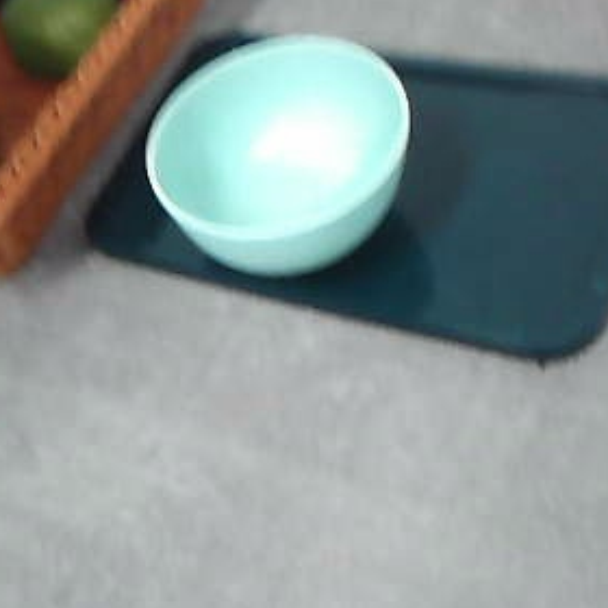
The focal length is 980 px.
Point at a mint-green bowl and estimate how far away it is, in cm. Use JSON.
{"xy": [281, 144], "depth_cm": 49.7}
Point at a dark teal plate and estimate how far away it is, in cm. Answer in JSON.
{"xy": [502, 252], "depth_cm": 44.7}
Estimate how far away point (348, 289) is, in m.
0.46
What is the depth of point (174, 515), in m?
0.42
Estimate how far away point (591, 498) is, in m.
0.38
